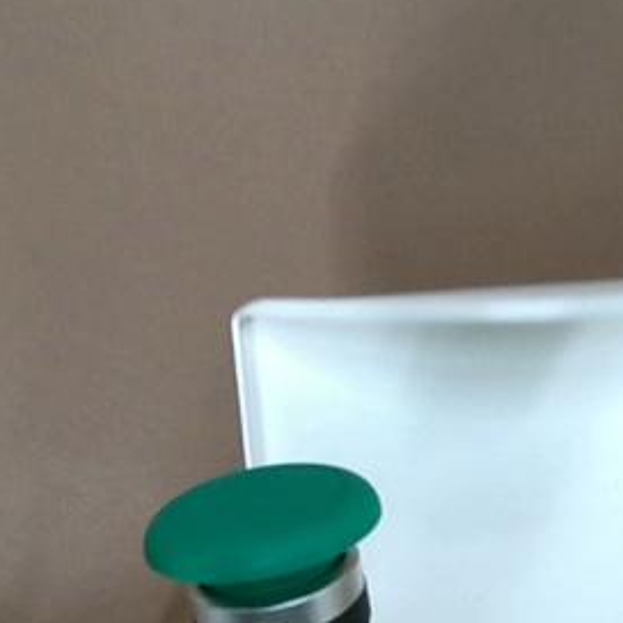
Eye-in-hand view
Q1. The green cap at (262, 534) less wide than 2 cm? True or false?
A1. false

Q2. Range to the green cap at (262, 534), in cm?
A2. The depth of the green cap at (262, 534) is 14.1 cm.

